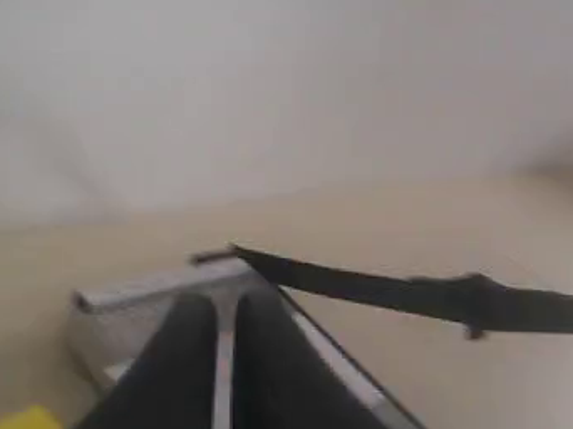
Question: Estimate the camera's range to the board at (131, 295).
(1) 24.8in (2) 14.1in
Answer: 1

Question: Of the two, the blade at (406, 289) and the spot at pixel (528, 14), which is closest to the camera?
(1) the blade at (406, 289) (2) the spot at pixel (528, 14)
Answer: 1

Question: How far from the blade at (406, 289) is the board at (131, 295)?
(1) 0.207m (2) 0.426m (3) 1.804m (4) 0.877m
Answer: 1

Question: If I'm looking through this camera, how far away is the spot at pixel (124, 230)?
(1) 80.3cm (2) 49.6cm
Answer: 1

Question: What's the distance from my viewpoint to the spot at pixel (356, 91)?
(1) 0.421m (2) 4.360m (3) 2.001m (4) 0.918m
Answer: 4

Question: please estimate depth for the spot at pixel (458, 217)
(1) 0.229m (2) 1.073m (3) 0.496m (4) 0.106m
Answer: 2

